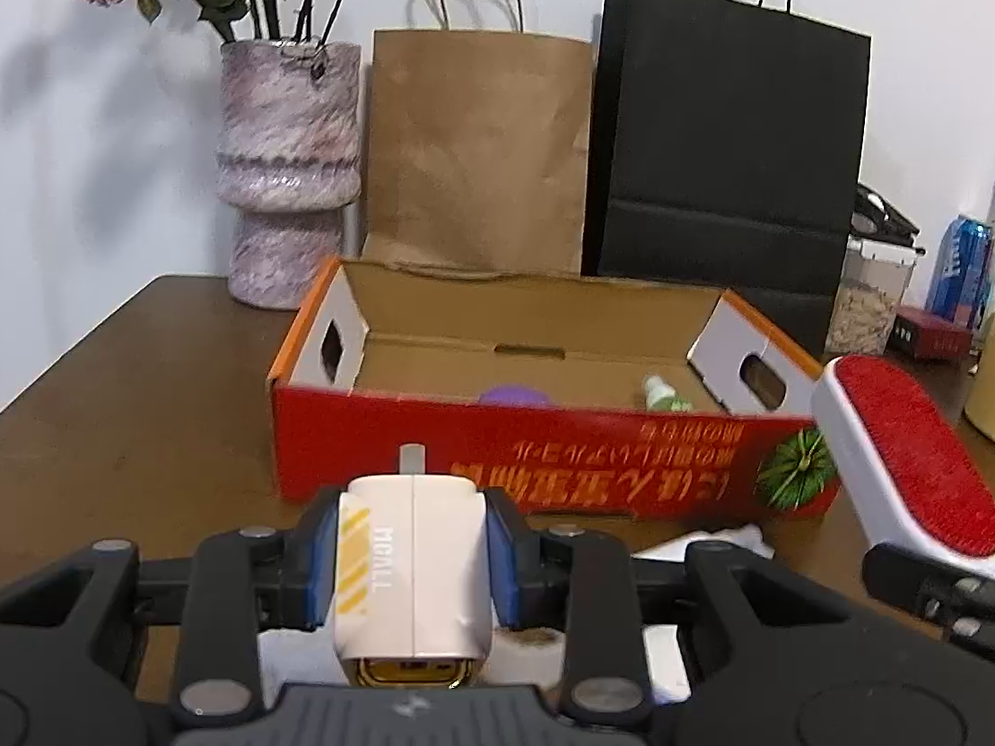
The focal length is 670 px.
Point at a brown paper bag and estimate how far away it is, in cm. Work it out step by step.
Position in the image: (475, 117)
Opposite edges: (370, 101), (589, 113)
Apparent size = sqrt((589 - 370)^2 + (113 - 101)^2) = 219 px
True size ≈ 20.3 cm
Distance = focal length * true size / apparent size = 670 * 20.3 / 219 = 62.1 cm
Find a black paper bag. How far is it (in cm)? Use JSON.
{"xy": [739, 105], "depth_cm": 51.3}
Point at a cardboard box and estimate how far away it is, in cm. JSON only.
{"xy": [385, 359], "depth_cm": 50.9}
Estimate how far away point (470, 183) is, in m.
0.590
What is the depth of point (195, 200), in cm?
68.1
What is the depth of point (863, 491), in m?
0.191
